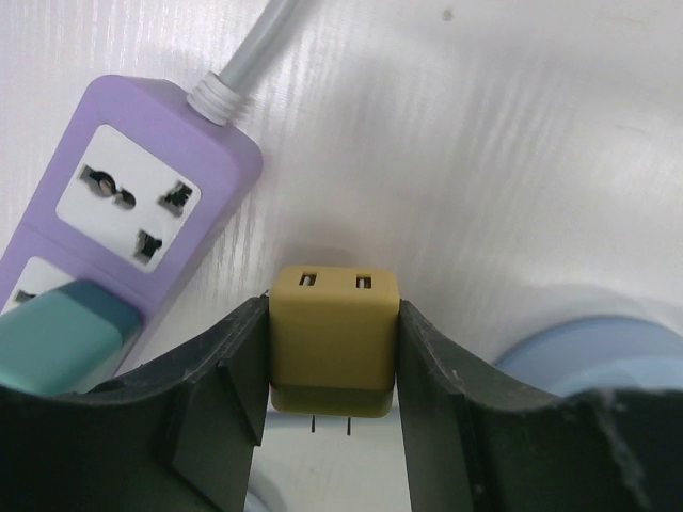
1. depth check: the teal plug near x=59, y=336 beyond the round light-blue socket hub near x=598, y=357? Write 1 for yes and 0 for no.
0
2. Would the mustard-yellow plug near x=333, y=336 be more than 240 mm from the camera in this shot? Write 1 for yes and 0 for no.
0
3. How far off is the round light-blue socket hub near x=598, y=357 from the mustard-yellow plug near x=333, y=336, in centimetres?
approx. 9.3 cm
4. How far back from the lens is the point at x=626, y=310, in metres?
approx. 0.165 m
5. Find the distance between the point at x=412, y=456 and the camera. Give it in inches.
approx. 4.0 in
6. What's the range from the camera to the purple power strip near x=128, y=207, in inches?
approx. 5.0 in
